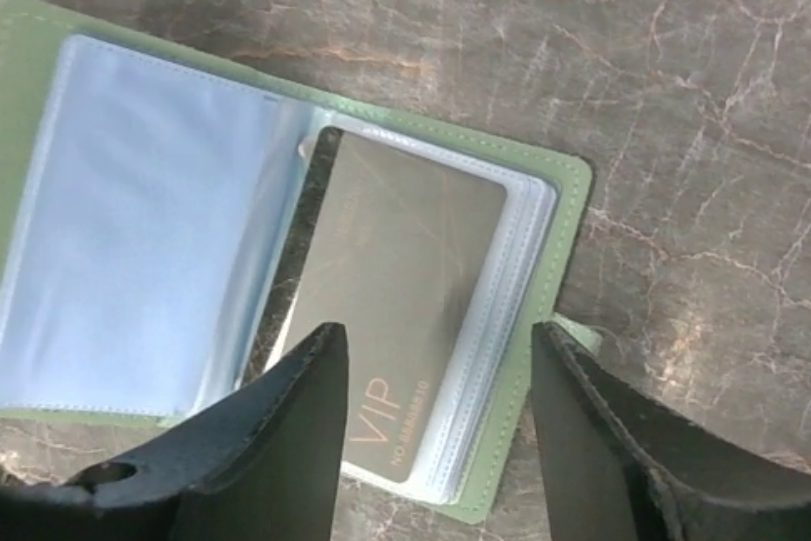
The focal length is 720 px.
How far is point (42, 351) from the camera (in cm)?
17.4
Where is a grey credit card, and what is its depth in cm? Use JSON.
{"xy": [406, 226], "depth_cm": 19.4}
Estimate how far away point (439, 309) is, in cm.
19.6
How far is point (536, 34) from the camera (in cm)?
19.3
